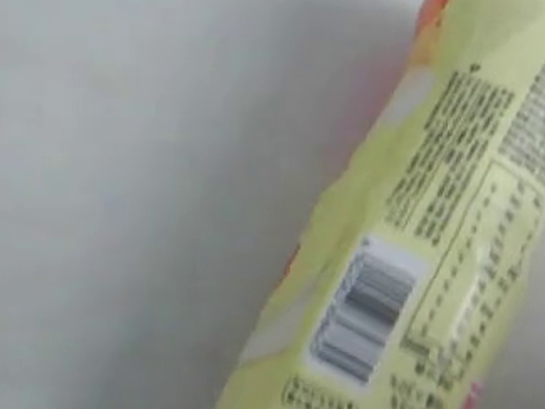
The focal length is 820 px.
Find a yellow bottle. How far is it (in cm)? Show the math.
Pixel: (349, 394)
Opposite edges: (287, 269), (489, 363)
Size in pixels = sqrt((489 - 287)^2 + (363 - 269)^2) = 223 px
True size ≈ 6.2 cm
Depth = focal length * true size / size in pixels = 820 * 6.2 / 223 = 22.8 cm
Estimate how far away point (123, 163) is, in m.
0.29
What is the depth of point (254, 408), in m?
0.21
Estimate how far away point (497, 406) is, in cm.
26.3
